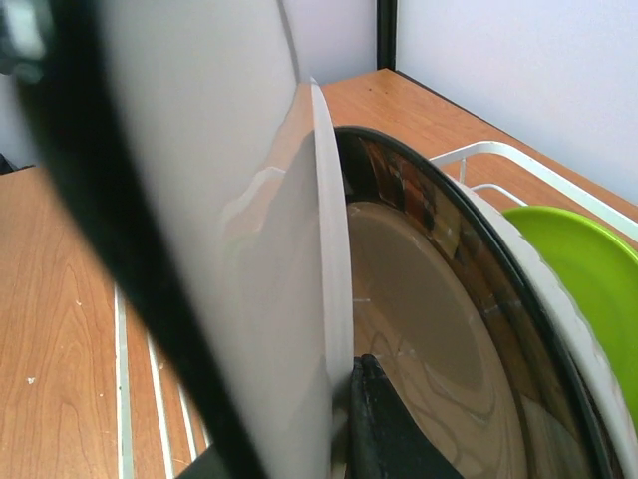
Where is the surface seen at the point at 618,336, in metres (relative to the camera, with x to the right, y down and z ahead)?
(0.149, 0.049, 0.192)

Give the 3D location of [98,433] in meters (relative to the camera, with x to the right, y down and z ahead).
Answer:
(-0.166, 0.147, 0.290)

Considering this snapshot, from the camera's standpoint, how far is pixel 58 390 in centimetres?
31.9

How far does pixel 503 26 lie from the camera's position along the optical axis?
51.1 cm

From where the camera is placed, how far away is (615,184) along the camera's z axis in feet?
1.447

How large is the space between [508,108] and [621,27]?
0.171 m

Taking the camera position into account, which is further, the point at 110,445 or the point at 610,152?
the point at 610,152

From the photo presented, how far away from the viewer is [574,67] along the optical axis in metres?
0.440

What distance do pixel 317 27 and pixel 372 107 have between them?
21.3 cm

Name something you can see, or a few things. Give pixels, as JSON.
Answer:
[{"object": "brown floral-patterned plate", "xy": [429, 310]}]

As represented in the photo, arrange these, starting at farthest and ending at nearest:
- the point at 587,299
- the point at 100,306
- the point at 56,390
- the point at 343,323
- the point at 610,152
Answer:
the point at 610,152 → the point at 100,306 → the point at 56,390 → the point at 587,299 → the point at 343,323

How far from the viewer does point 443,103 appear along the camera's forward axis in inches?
24.66

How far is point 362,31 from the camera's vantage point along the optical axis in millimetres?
760

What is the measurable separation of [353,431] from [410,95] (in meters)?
0.677

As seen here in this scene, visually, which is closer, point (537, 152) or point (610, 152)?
point (610, 152)

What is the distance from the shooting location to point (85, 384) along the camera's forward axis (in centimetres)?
32.1

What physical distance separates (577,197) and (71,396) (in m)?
0.411

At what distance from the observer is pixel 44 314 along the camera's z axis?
15.02 inches
